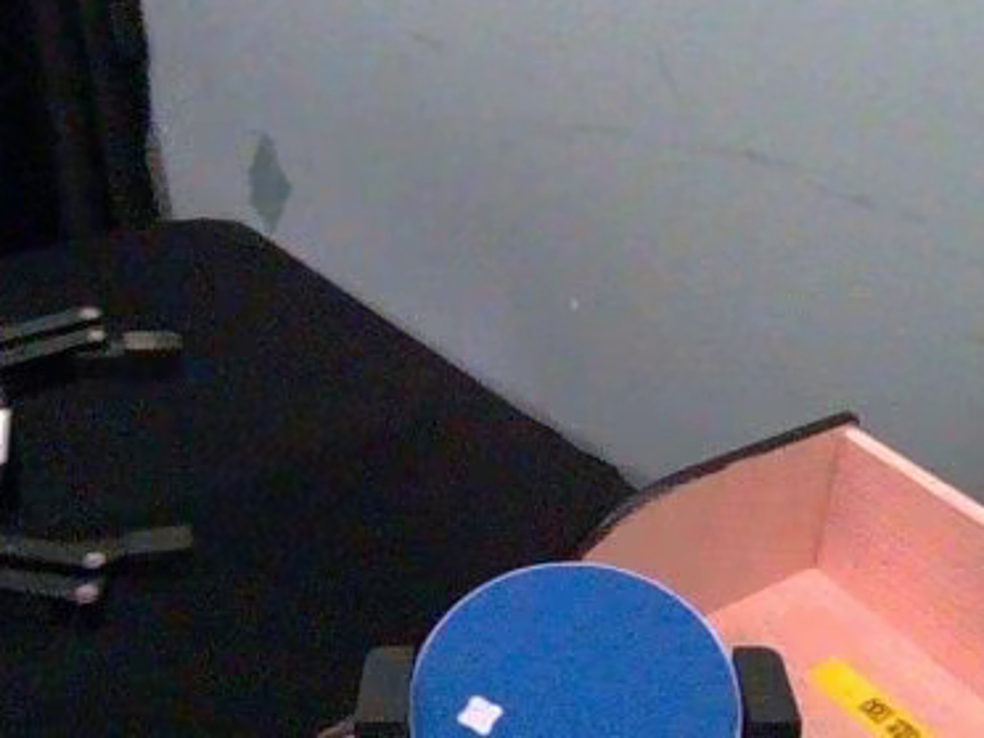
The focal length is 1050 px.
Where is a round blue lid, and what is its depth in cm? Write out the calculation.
Location: (575, 715)
Endpoints: (411, 711), (739, 711)
Apparent size = 739 - 411 = 328 px
True size ≈ 4.6 cm
Depth = focal length × true size / apparent size = 1050 × 4.6 / 328 = 14.7 cm
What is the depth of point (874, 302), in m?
0.385
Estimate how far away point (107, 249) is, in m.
0.773
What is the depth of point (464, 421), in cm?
57.4
